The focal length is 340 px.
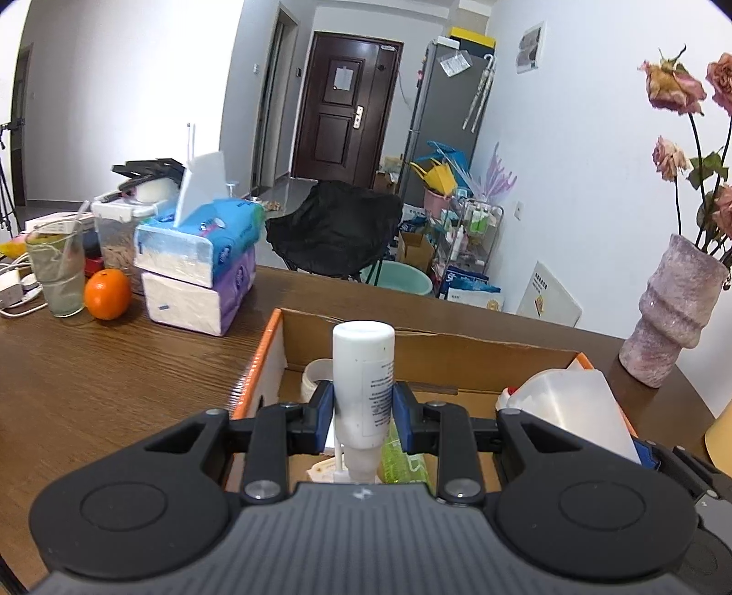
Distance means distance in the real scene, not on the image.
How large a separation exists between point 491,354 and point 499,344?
13 millimetres

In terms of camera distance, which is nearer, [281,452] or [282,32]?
[281,452]

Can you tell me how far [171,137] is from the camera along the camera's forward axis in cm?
215.9

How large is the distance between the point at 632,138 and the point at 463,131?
77.89 inches

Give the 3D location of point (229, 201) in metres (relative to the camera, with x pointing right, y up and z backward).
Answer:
(-0.158, 0.122, -0.366)

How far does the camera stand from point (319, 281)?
503 mm

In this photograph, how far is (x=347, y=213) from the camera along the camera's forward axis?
159.8 centimetres

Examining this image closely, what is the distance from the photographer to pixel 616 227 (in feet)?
2.875

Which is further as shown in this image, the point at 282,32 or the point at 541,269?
the point at 282,32

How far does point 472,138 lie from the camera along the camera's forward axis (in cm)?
254.3

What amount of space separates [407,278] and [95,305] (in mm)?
1780

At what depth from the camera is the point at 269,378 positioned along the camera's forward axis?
26.6 cm

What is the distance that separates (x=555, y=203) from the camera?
1285 mm

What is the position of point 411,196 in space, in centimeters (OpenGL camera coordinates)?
(40.9, 95.1, -285.1)

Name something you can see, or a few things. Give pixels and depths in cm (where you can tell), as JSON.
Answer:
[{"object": "cardboard box", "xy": [270, 362]}, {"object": "table", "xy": [115, 380], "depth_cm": 26.3}, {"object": "white bottle", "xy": [364, 366], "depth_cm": 12.9}]

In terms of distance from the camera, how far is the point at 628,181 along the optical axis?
0.812 m

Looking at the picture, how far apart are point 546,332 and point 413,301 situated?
0.230 metres

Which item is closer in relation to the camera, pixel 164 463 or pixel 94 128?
pixel 164 463
